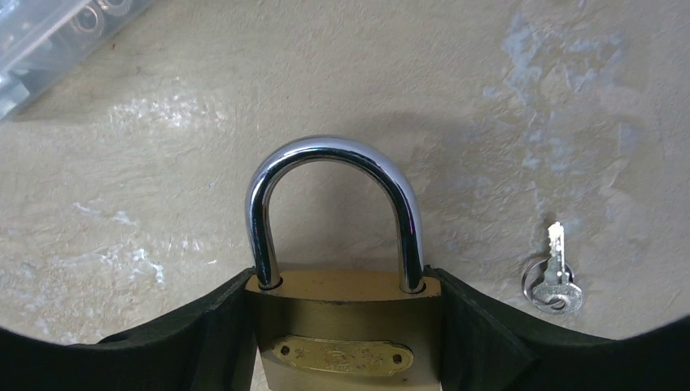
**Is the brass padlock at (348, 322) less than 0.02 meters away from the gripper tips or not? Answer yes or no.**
no

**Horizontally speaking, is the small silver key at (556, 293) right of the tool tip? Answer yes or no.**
yes

